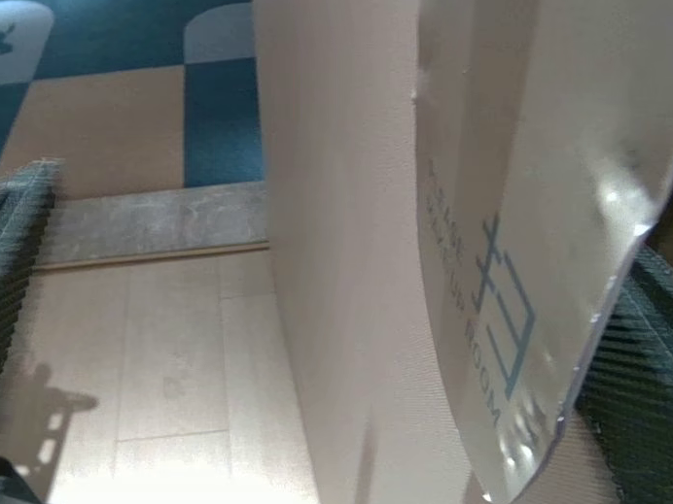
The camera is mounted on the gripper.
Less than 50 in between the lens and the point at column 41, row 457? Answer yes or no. yes
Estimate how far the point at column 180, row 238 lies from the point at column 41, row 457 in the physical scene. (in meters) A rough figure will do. 0.56 m
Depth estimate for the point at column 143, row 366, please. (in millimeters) 1174 mm
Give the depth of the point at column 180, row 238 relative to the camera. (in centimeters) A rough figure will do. 142 cm
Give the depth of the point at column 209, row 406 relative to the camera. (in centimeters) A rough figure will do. 111 cm
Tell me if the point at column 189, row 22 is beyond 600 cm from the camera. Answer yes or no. no
